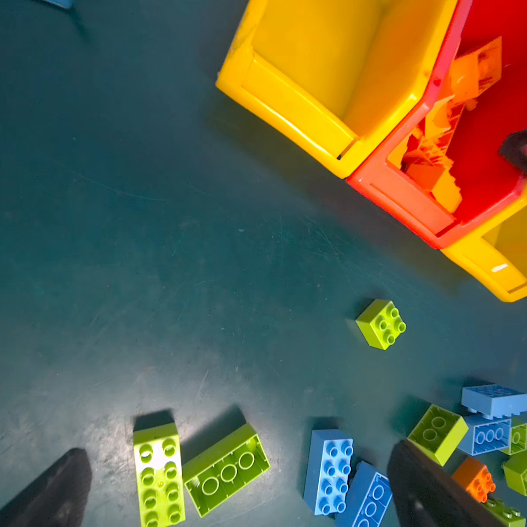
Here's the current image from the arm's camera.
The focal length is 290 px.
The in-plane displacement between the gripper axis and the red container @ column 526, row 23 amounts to 24.8 centimeters right and 15.9 centimeters up.
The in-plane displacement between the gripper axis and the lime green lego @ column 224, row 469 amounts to 0.7 centimeters left and 13.5 centimeters down.
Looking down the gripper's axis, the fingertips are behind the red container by 25.0 centimeters.
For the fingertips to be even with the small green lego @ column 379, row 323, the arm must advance 15.9 centimeters.
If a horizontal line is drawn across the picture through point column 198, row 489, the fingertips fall above it.
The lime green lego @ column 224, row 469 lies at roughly 22.9 centimeters from the camera.
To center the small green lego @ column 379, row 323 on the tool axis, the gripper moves 13.2 centimeters right and 6.2 centimeters down.
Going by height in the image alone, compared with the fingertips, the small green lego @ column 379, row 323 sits higher.
